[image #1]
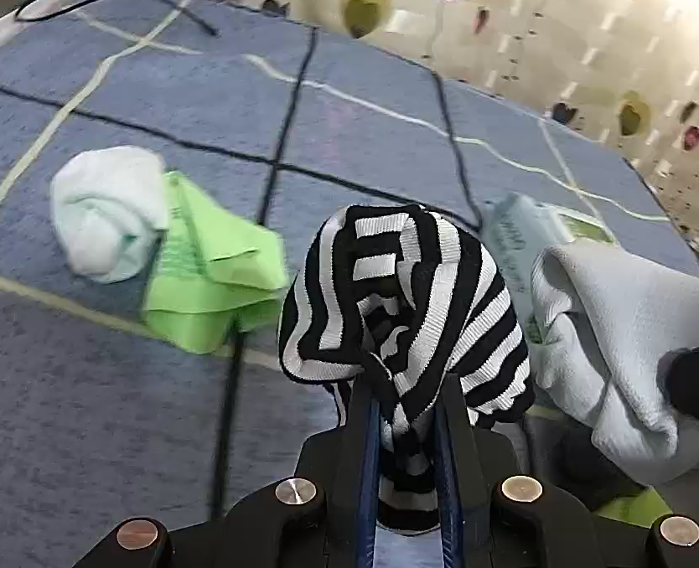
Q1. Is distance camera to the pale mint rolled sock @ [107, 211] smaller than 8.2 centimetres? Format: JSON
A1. {"result": false}

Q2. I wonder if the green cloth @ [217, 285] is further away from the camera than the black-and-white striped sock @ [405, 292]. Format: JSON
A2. {"result": true}

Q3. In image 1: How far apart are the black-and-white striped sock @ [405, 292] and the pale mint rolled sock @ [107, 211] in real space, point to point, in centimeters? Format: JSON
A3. {"result_cm": 14.8}

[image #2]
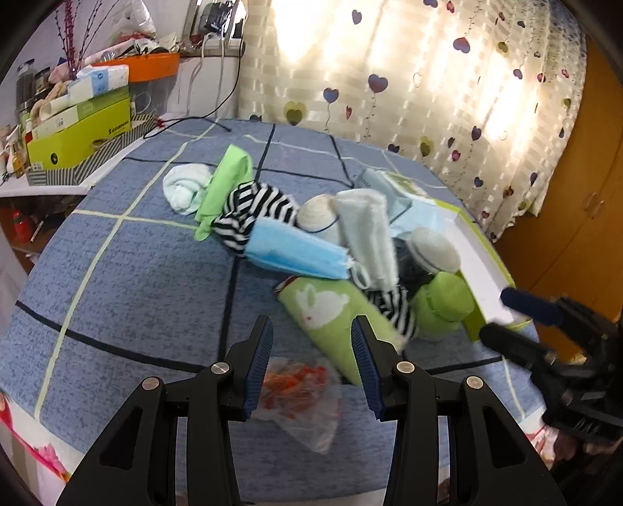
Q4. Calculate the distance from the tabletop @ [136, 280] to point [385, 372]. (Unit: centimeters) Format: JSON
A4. {"result_cm": 19.4}

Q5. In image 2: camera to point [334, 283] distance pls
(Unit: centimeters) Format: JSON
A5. {"result_cm": 17.5}

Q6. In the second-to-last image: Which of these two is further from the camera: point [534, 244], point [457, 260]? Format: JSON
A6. {"result": "point [534, 244]"}

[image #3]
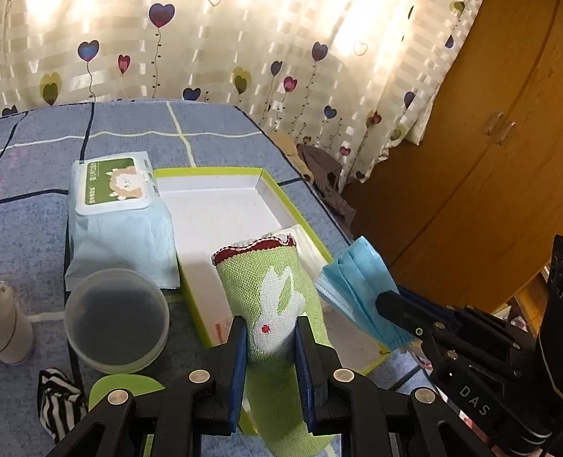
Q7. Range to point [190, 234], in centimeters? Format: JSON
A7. {"result_cm": 24.2}

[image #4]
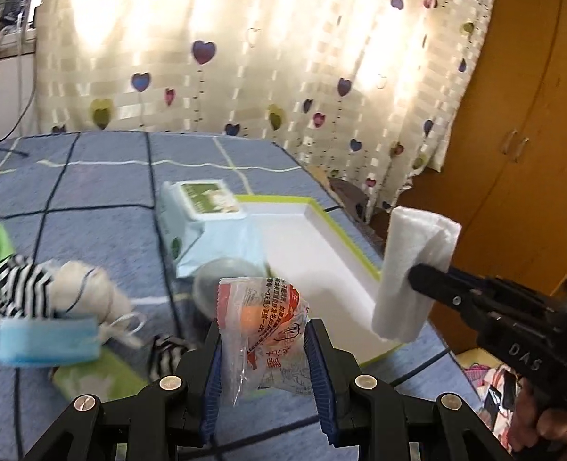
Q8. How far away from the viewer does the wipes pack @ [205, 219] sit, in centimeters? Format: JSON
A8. {"result_cm": 25.0}

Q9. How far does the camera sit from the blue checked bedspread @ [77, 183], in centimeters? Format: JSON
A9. {"result_cm": 32.5}

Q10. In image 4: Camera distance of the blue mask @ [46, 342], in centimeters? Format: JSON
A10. {"result_cm": 12.2}

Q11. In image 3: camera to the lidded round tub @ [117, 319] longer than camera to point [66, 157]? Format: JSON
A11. {"result": false}

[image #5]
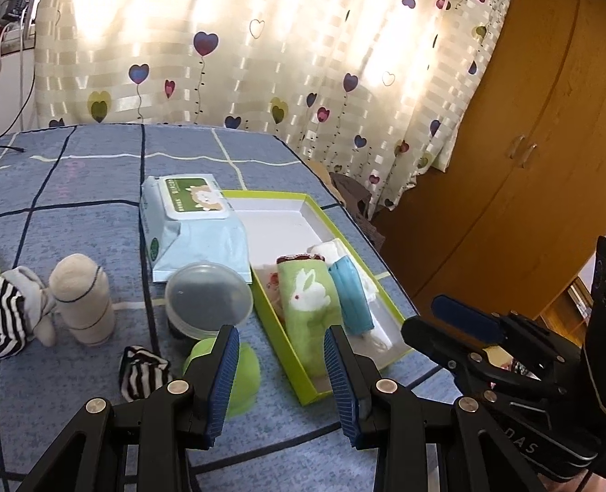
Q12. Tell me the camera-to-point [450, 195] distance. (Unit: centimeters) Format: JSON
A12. {"result_cm": 84.2}

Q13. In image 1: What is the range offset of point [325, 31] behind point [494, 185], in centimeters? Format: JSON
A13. {"result_cm": 9.9}

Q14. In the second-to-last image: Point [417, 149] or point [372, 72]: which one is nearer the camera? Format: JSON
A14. {"result": "point [372, 72]"}

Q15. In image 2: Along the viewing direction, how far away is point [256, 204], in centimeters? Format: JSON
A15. {"result_cm": 18.6}

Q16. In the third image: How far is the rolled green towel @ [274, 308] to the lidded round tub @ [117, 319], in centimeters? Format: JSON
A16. {"result_cm": 9.3}

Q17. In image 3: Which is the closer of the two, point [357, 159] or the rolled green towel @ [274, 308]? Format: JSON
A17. {"result": "rolled green towel @ [274, 308]"}

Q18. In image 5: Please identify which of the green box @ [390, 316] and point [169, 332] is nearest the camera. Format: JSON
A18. {"result": "point [169, 332]"}

